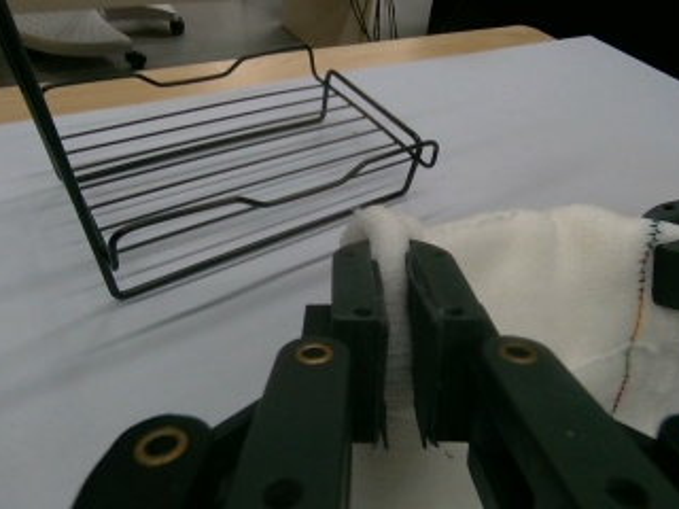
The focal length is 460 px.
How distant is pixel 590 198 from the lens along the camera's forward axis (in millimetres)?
355

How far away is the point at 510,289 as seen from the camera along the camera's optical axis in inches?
4.17

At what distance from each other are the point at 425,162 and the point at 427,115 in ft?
0.25

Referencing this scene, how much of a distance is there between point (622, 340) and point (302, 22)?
2101 millimetres

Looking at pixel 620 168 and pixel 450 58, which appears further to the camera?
pixel 450 58

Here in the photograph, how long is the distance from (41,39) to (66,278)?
164.4 centimetres

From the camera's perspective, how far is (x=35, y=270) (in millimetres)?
241

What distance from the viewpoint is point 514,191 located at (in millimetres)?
349

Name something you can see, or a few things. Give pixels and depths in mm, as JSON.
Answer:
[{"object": "cloth", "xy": [537, 264], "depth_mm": 106}]

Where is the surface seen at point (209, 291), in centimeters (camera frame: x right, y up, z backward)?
(-7.0, -2.0, -24.6)

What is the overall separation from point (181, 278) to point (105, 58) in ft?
5.70

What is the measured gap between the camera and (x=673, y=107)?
0.50 m

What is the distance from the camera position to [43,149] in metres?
0.31

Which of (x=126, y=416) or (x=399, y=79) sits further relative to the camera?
(x=399, y=79)

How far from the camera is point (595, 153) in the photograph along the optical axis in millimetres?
407

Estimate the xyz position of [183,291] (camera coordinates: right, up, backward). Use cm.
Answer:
(-8.3, -2.0, -24.4)

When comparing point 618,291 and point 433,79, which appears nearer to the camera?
point 618,291

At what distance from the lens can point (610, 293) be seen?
0.382 feet
